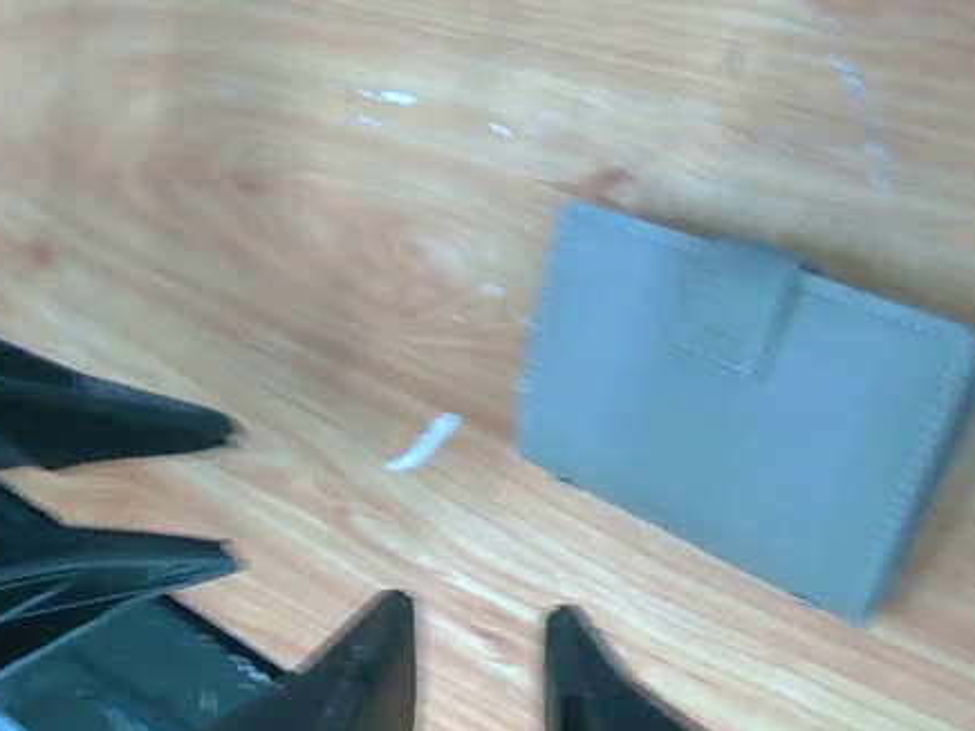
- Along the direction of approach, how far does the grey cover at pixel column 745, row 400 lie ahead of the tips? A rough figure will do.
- 3 inches.
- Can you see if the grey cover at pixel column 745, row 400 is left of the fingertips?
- No.
